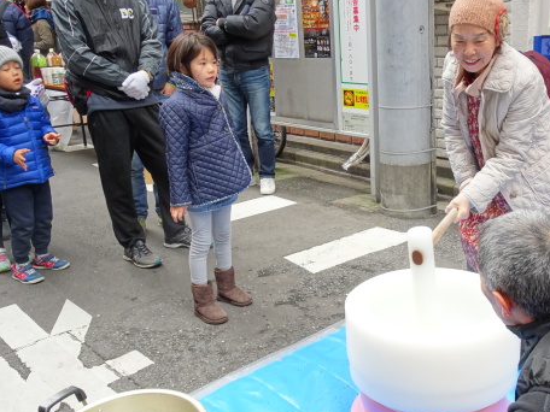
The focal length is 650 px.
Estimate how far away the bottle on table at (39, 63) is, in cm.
849.2
